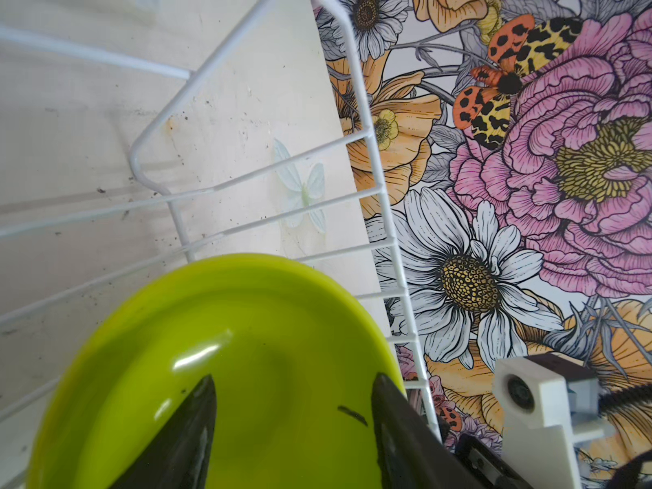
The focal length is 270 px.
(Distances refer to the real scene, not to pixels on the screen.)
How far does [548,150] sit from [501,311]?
0.797 feet

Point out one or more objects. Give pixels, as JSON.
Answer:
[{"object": "lime-green bowl", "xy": [236, 322]}, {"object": "dish rack", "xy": [364, 137]}]

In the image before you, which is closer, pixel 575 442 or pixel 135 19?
pixel 135 19

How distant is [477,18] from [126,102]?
1.505ft

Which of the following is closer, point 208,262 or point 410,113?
point 208,262

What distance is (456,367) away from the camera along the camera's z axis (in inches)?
22.29

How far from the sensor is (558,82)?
385 millimetres

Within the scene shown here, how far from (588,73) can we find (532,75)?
55 millimetres

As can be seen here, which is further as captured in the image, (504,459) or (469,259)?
(469,259)

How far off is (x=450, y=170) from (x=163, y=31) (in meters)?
0.425

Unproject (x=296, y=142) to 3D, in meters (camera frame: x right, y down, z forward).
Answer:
(-0.035, -0.107, 0.300)

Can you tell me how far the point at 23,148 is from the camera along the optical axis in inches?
3.94

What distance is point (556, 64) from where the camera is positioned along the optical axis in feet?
1.249

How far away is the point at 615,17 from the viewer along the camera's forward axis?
0.350m

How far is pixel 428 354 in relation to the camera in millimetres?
581

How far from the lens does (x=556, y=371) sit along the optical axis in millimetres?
193

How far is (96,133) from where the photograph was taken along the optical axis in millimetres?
125

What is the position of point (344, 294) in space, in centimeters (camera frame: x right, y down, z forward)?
(0.5, 1.5, 9.3)
